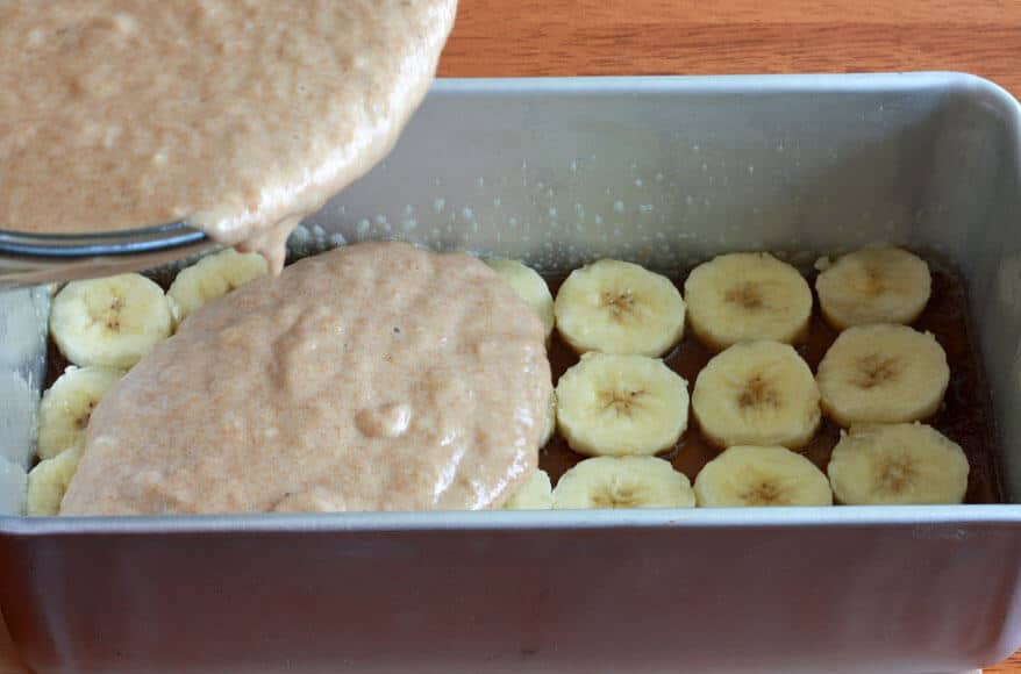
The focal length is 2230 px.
Q: What would the banana slice @ x=898, y=466 measure tip to tip? Roughly is fine.
A: 0.03m
Q: Tell me how long the thick batter mound @ x=330, y=396 is, end to end. Roughly is fine.
A: 0.11m
Q: Give an estimate of the distance between the banana slice @ x=898, y=466 and the thick batter mound @ x=330, y=396. Roughly is fine.
A: 0.13m
Q: In this picture, how far from the camera is the banana slice @ x=898, y=466? Roughly is fine.
A: 0.51m
